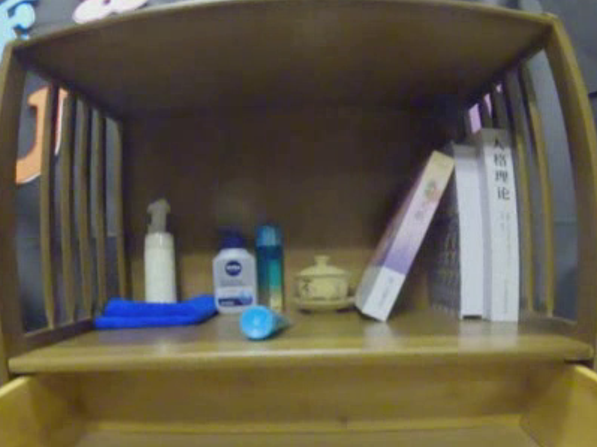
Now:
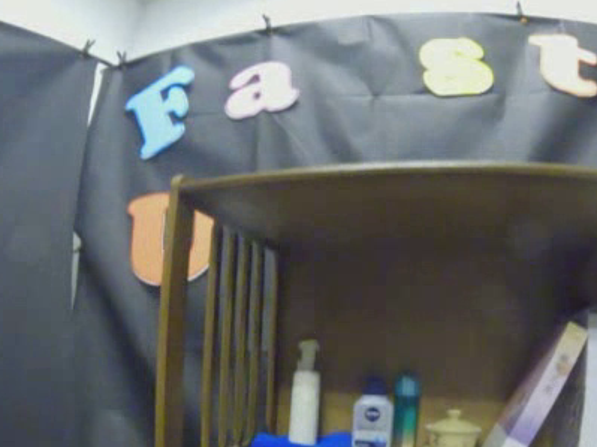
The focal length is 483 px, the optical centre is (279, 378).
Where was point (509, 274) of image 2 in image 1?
[363, 127]
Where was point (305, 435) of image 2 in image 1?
[163, 295]
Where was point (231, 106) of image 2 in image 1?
[79, 13]
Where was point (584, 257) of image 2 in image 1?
[443, 108]
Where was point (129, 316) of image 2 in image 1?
out of view
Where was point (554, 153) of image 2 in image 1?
hidden
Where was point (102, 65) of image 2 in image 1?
out of view
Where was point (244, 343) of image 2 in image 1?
[85, 208]
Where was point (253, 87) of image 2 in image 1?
out of view
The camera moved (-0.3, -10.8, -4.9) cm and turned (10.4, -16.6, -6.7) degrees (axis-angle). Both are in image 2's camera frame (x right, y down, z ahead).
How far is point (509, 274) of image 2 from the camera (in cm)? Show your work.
Same point in image 1: (363, 127)
Lens distortion: too large to triangulate
Estimated depth ≈ 67.8 cm
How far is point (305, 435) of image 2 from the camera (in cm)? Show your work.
Same point in image 1: (163, 295)
Lens distortion: too large to triangulate
Estimated depth ≈ 74.0 cm
